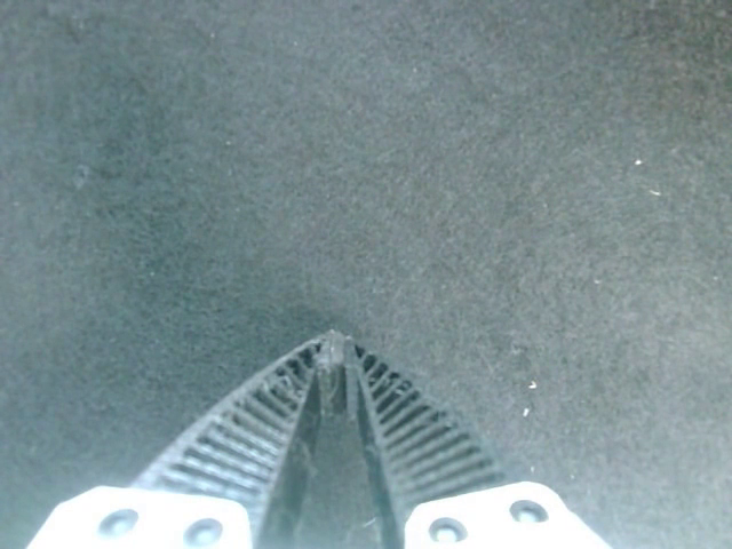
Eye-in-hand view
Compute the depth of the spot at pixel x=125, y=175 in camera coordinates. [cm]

About 16.8cm.

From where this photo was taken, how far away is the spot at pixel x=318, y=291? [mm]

About 161mm.

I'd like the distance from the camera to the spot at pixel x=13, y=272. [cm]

About 17.0cm.

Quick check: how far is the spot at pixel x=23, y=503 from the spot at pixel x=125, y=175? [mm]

About 102mm.

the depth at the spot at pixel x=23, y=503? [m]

About 0.148m.

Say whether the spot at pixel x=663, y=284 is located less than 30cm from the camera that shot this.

Yes.

